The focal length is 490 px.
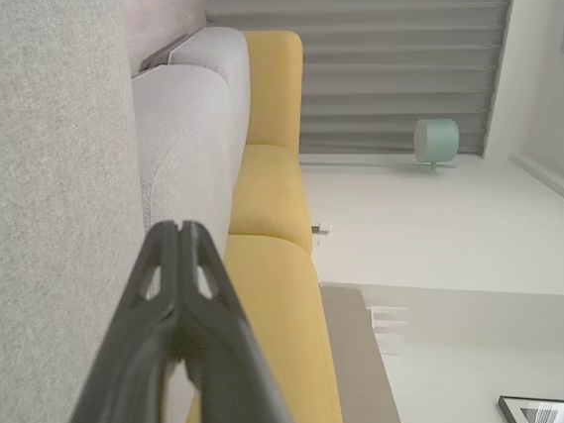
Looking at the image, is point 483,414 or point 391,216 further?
point 391,216

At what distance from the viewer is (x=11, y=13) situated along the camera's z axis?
173 mm

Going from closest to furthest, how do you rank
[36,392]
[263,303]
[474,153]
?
[36,392], [263,303], [474,153]

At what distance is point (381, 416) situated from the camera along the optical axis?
1457mm

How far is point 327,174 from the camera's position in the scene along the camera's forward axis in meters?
3.461

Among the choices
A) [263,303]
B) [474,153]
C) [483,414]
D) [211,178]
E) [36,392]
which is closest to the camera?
[36,392]

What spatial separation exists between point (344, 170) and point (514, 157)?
1218 millimetres

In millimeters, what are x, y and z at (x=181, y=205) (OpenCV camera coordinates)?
(-155, -9, 750)

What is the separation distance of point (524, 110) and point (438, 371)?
7.594 ft

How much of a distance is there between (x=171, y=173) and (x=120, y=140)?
388mm

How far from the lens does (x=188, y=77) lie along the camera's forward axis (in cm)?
134.1

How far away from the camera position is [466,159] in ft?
12.792

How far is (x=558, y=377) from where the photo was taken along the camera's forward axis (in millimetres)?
2133

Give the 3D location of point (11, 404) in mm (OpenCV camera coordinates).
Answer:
(-109, 80, 181)

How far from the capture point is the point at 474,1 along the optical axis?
3.486 metres

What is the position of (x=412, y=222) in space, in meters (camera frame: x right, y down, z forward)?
(0.681, 0.058, 2.807)

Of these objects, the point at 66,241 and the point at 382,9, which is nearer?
the point at 66,241

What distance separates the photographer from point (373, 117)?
3.773 meters

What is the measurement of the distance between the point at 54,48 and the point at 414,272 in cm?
221.5

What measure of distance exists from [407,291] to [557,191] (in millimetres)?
1672

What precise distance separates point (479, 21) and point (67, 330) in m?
3.835

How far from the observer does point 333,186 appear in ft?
10.644

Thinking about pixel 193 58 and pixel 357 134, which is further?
pixel 357 134
